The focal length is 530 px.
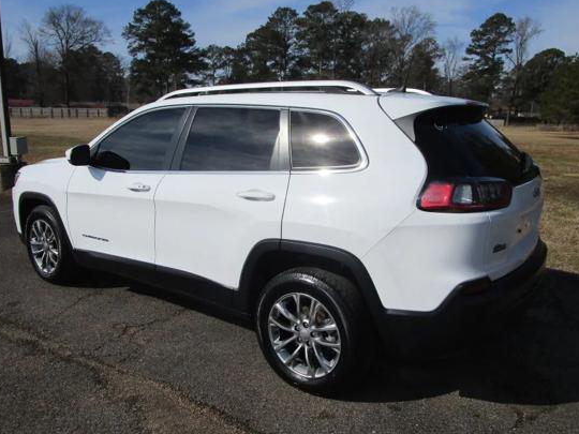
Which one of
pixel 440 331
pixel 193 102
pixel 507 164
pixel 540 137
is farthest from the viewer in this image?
pixel 540 137

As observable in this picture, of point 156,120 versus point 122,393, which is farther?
point 156,120

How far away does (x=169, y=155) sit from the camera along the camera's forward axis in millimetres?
3801

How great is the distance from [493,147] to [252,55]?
7689 cm

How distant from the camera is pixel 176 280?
373 cm

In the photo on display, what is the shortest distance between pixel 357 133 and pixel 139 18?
8465cm

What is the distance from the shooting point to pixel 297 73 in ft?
239

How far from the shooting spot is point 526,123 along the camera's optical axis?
234 ft

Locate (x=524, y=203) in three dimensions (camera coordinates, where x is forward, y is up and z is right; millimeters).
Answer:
(3041, 80, 1351)

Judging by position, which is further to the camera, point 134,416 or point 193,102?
point 193,102

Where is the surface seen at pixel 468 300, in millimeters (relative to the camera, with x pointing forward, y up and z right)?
(2627, -416, 888)

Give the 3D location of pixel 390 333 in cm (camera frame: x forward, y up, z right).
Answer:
(278, -62, 53)

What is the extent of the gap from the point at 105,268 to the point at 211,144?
1508mm

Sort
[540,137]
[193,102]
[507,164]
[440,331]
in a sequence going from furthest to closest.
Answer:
[540,137] > [193,102] > [507,164] > [440,331]

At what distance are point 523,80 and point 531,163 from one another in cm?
8120

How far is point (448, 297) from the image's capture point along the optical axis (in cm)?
262

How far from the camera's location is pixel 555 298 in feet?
15.3

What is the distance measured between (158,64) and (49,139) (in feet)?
184

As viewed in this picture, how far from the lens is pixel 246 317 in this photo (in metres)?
3.43

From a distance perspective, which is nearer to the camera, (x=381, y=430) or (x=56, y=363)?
(x=381, y=430)

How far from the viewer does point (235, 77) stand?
79.3 metres

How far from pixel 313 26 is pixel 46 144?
54.0 metres

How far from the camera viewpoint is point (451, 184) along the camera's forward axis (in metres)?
2.66
